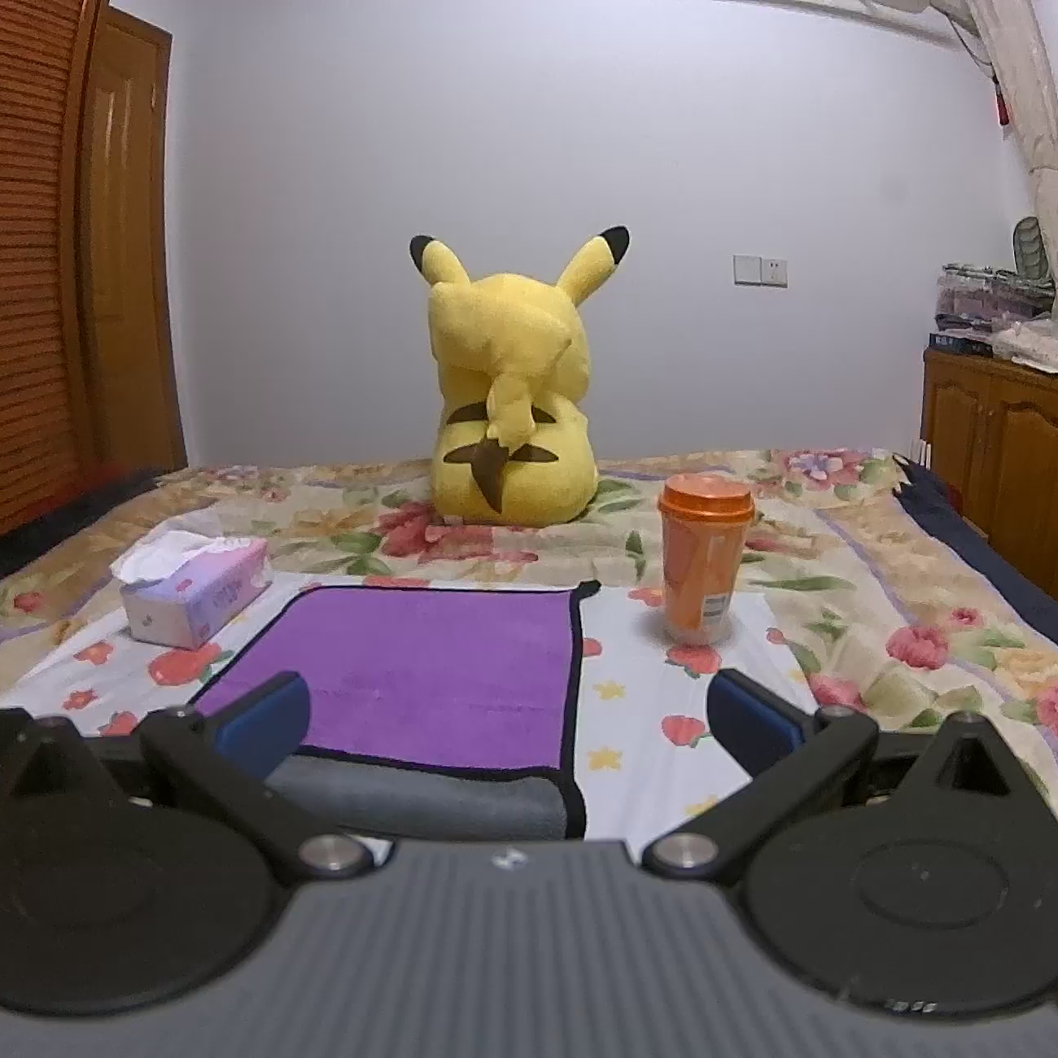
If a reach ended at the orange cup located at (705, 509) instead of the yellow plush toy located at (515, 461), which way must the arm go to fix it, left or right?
Left.
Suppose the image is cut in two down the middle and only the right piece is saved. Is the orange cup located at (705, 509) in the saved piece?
Yes.
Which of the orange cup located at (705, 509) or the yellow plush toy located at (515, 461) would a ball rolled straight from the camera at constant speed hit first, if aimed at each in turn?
The orange cup.
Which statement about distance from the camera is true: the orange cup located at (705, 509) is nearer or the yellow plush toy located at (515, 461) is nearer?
The orange cup is nearer.
